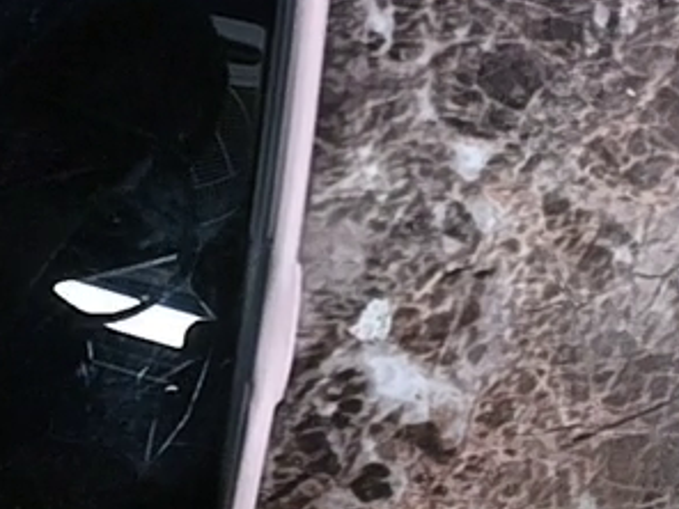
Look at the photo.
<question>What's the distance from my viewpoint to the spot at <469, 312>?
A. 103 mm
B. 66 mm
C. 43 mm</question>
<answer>A</answer>
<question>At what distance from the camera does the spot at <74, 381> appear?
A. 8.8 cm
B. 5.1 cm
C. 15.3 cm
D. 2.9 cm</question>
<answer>A</answer>
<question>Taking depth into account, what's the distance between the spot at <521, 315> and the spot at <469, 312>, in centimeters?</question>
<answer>0.7 cm.</answer>
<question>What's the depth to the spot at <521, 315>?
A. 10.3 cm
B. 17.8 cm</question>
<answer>A</answer>
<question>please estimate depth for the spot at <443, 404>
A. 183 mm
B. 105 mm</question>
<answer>B</answer>
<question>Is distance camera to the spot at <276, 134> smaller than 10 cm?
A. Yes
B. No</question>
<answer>A</answer>
